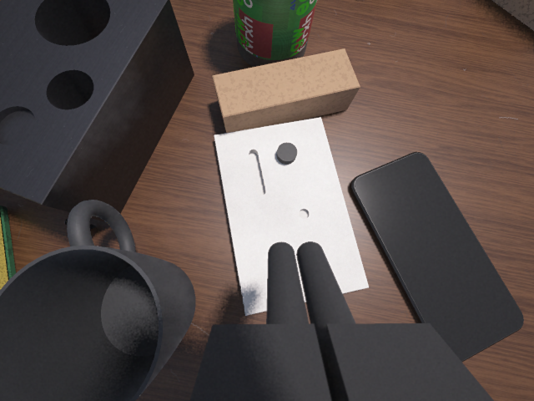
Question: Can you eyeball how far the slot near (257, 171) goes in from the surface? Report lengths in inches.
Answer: 0.3 inches.

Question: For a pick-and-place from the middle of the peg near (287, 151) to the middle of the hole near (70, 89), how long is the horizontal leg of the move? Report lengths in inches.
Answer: 5.4 inches.

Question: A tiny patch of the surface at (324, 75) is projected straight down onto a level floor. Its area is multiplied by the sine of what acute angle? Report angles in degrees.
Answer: 90°.

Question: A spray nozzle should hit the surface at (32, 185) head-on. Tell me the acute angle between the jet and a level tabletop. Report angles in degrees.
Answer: 90°.

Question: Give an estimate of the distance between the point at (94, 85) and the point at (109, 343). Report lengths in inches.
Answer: 6.8 inches.

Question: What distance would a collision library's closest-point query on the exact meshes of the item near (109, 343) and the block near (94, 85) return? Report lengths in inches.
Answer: 0.4 inches.

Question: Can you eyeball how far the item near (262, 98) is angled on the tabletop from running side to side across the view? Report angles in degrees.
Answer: 15°.

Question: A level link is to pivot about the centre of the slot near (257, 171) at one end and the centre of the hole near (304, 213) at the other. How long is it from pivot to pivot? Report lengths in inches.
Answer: 2.0 inches.

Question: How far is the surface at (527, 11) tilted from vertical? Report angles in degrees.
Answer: 0°.

